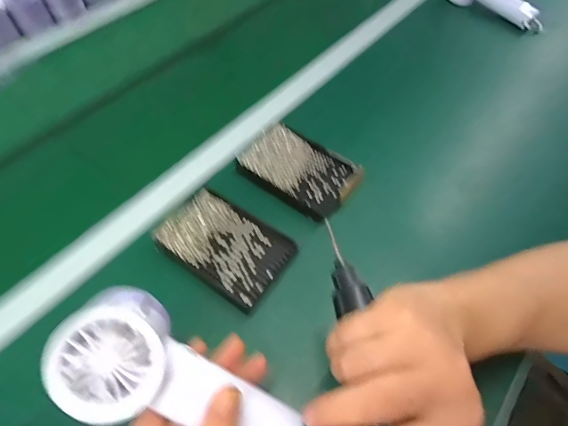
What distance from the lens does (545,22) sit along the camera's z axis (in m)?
0.68

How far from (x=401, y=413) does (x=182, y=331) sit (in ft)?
0.74

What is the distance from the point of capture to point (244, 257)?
1.365 ft

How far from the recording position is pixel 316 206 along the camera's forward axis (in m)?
0.46

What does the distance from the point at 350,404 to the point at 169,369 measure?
4.62 inches

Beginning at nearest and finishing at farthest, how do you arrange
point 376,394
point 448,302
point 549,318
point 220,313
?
point 376,394 → point 448,302 → point 549,318 → point 220,313

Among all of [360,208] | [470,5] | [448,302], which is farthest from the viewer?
[360,208]

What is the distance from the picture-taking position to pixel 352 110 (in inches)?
33.00

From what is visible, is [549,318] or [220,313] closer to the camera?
[549,318]

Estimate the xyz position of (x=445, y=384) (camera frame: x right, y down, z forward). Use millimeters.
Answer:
(93, 98, 228)

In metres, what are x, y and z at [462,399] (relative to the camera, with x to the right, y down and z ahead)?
(0.103, 0.107, 0.229)

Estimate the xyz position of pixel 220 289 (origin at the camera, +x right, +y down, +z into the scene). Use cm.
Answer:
(-6.5, 7.8, 39.8)

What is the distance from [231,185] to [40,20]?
562 millimetres

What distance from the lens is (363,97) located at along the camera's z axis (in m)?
0.81

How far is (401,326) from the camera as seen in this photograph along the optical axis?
0.780 ft

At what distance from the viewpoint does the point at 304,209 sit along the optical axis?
0.46m

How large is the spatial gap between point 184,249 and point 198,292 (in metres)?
0.05

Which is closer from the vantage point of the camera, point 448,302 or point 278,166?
point 448,302

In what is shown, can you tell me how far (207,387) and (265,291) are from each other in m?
0.14

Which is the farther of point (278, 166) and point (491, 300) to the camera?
point (278, 166)

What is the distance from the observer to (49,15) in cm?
69.9

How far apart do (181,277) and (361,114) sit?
58.9 cm

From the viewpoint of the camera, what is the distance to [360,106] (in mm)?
825
